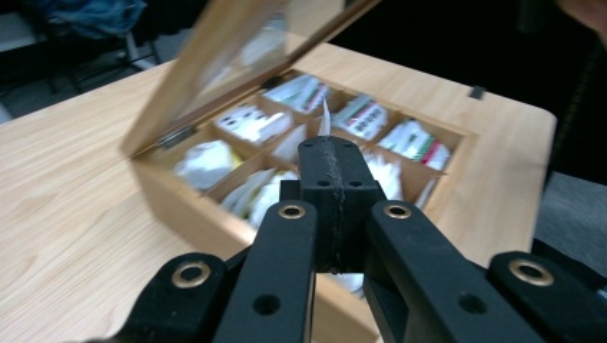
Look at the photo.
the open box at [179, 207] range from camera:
24.3 centimeters
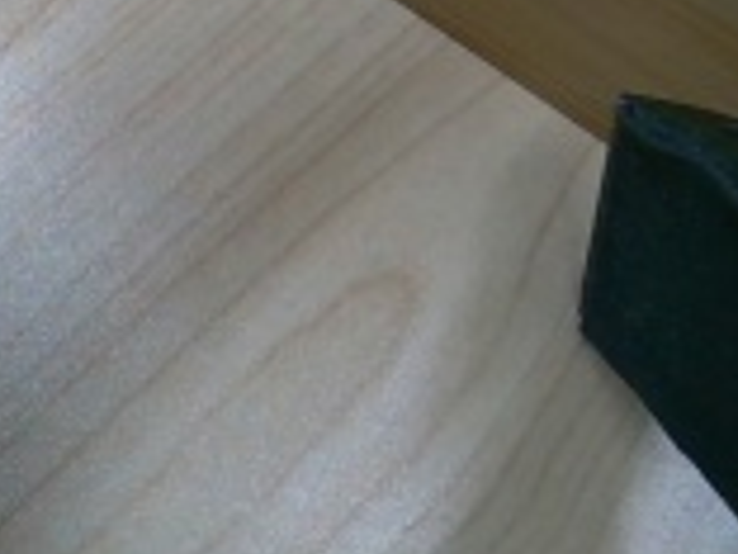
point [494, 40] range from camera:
11.4 centimeters
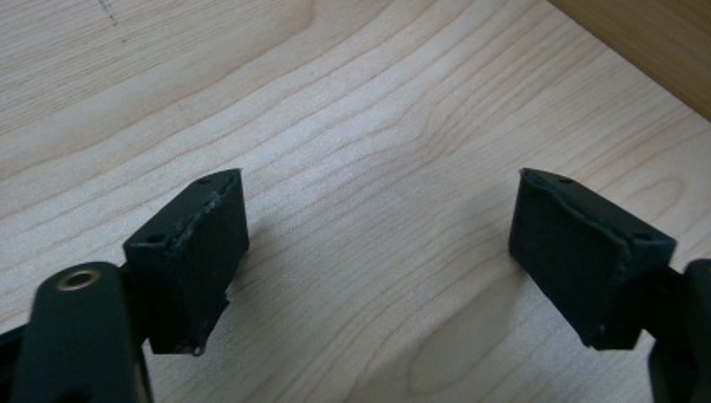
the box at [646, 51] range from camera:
12.3 centimeters
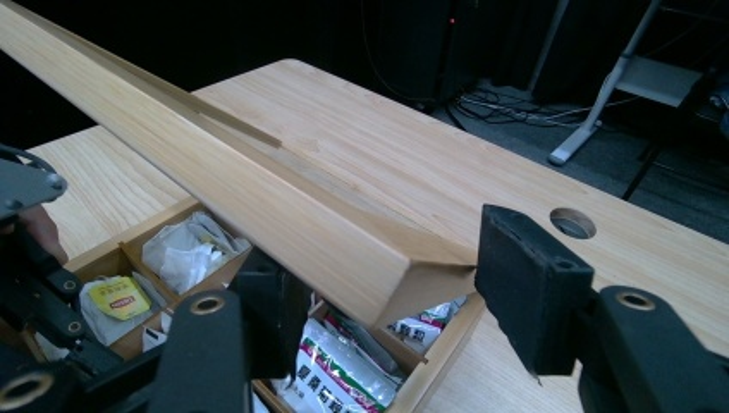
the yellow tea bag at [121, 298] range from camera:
24.2 centimeters
